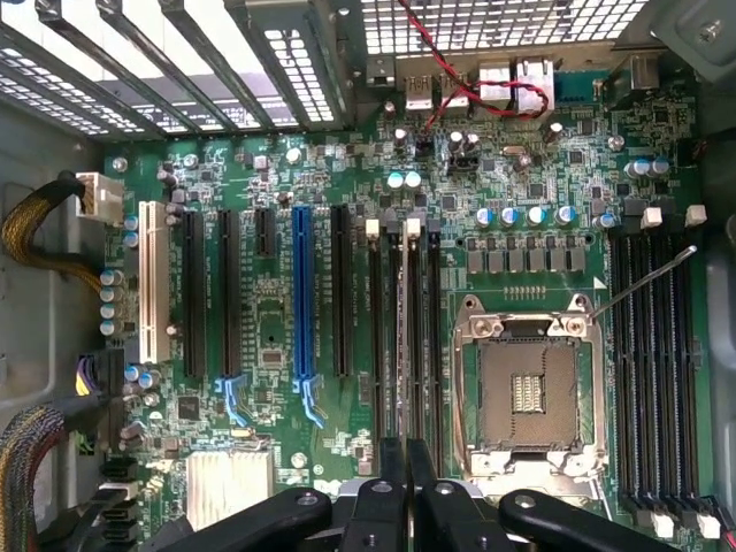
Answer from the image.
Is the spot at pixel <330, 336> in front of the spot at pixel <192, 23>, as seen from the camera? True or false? false
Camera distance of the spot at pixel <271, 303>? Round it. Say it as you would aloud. ten inches
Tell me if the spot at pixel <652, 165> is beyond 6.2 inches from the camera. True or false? true
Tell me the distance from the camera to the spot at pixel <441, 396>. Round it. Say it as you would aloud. nine inches
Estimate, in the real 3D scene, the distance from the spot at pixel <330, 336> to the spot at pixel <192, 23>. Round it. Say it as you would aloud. six inches
